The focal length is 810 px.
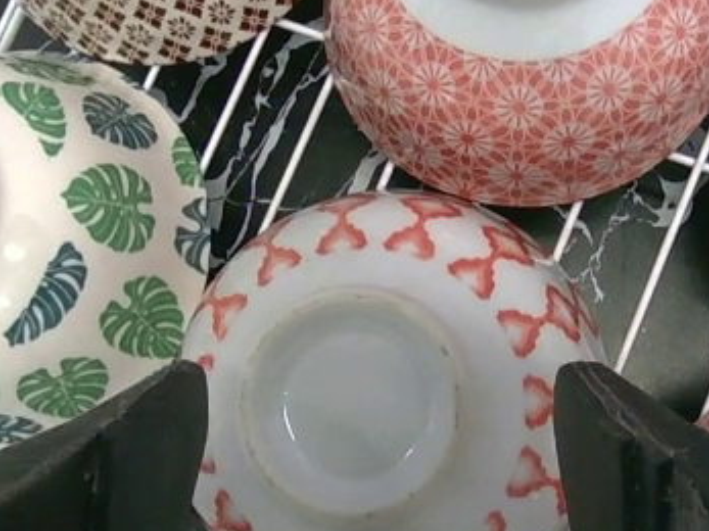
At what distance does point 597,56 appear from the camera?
17.7 cm

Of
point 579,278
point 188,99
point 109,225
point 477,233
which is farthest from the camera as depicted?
point 188,99

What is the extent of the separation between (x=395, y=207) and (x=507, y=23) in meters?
0.05

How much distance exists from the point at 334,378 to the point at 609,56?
3.71 inches

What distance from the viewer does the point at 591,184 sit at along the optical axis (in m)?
0.21

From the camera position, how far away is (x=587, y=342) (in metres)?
0.18

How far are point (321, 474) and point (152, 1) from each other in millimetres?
136

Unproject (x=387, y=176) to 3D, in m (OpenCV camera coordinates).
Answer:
(0.011, -0.030, 0.273)

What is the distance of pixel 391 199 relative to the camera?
0.632 ft

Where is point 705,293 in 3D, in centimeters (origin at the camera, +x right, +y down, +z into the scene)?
(11.3, 0.9, 24.9)

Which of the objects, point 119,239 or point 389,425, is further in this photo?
point 119,239

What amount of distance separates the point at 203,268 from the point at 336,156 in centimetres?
7.0

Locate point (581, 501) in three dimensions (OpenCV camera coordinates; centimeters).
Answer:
(3.8, 4.0, 13.3)

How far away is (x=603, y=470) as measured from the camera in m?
0.12

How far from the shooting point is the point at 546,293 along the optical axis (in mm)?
178

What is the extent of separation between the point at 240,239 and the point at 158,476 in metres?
0.16

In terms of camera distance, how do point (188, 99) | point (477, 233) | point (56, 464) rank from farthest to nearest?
point (188, 99)
point (477, 233)
point (56, 464)

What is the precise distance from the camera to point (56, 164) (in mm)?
201

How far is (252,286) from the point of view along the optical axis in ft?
0.61

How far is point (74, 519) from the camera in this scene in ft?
0.32

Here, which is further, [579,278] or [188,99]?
[188,99]

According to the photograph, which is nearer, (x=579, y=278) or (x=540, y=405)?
(x=540, y=405)

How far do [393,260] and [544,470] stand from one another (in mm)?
55
